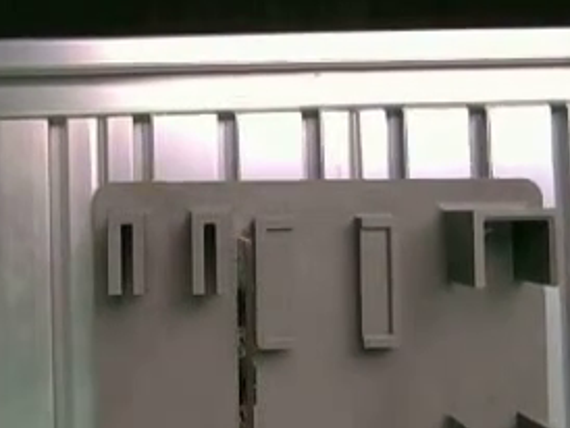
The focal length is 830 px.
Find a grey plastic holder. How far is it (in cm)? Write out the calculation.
Position in the image: (400, 375)
Edge pixels: (98, 390), (545, 386)
Span in the image = √((545 − 98)² + (390 − 386)²) = 447 px
True span ≈ 20.5 cm
Depth = focal length × true span ÷ span in the image = 830 × 20.5 ÷ 447 = 38.1 cm
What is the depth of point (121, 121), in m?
0.39
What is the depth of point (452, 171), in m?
0.39
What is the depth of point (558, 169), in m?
0.39
